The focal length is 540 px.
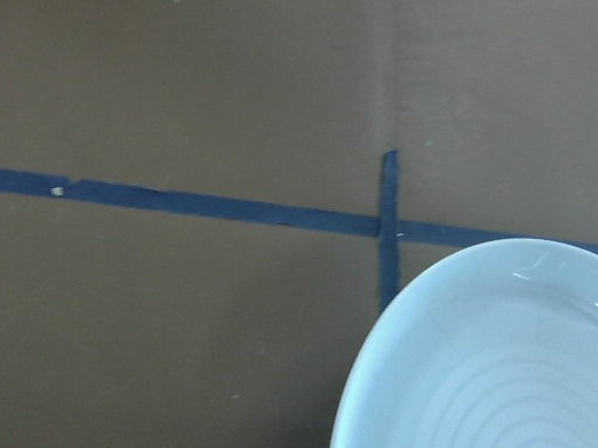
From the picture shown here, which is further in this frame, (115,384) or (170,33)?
(170,33)

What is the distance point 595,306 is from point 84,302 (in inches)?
7.91

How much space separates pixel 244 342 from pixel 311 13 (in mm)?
171

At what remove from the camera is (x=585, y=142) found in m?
0.292

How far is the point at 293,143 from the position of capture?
0.246m

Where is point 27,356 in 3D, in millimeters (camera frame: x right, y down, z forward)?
(-95, 47, 188)

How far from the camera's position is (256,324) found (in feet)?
0.693

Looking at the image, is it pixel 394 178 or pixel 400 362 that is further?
pixel 394 178

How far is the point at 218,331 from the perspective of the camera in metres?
0.207

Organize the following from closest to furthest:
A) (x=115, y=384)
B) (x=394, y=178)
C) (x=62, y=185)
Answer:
(x=115, y=384) → (x=62, y=185) → (x=394, y=178)

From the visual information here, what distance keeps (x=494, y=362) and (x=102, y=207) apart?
16.4 cm

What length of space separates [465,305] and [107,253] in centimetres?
13.8

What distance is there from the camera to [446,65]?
0.937 feet

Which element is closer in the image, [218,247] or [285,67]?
[218,247]

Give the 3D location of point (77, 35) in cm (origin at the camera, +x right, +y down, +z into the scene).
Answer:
(-9.9, -8.4, 24.0)

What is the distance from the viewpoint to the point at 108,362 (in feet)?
0.635

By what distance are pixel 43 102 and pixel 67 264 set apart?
72mm

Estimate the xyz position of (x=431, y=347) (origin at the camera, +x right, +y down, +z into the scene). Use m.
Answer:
(0.049, 0.045, 0.199)

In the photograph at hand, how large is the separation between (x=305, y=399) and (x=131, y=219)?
0.321ft

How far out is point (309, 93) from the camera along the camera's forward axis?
0.258 metres

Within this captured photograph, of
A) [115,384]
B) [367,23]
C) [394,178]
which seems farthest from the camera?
[367,23]

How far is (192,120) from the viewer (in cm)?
23.8

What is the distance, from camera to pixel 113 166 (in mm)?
221
